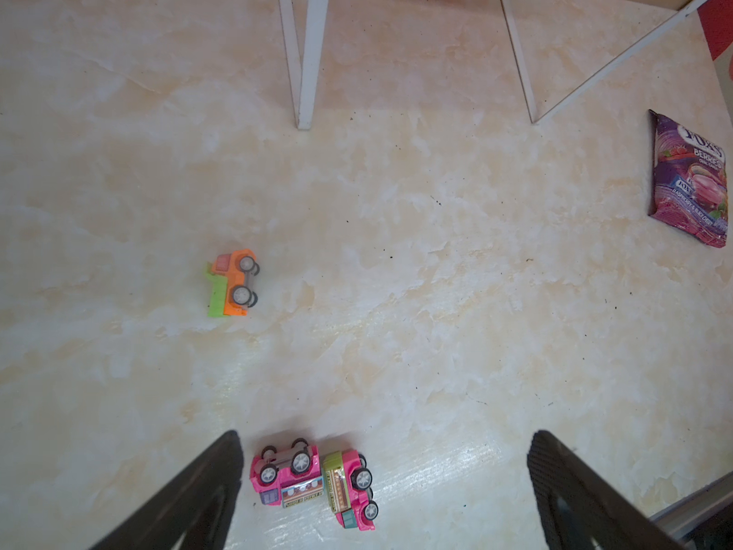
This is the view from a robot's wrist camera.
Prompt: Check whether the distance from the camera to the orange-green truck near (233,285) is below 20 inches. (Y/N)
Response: Y

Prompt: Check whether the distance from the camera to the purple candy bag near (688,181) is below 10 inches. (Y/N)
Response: N

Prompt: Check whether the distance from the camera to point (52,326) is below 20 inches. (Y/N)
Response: Y

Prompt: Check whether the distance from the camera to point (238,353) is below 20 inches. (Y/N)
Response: Y

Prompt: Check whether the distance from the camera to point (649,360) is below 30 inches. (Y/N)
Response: Y

